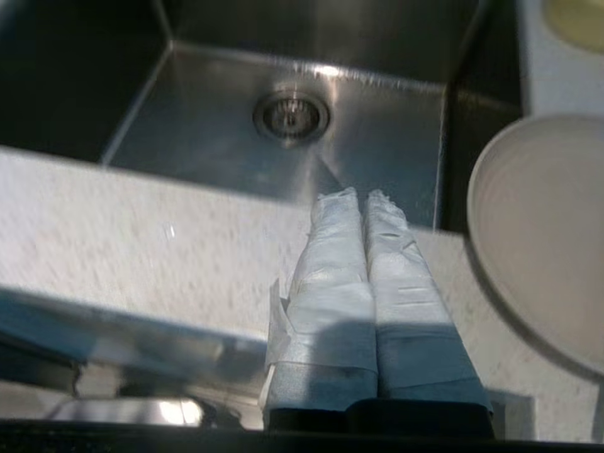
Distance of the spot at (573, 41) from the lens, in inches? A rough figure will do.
about 15 in
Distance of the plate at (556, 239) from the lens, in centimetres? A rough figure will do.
about 27 cm
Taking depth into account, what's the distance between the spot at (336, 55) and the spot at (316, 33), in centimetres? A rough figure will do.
about 5 cm
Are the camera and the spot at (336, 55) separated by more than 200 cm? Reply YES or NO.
NO
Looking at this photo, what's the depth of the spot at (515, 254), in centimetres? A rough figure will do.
about 26 cm
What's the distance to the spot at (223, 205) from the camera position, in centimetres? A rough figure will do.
about 29 cm
